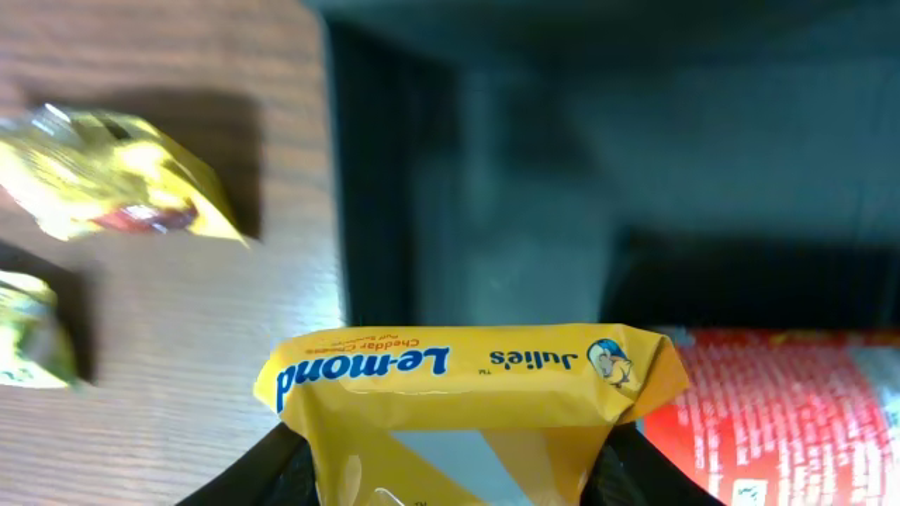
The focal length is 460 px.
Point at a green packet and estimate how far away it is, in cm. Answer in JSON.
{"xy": [35, 345], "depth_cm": 19.9}
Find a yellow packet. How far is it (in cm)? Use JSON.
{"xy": [99, 174], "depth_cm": 16.5}
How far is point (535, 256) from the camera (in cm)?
18.6
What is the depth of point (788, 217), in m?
0.172
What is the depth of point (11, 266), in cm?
21.4
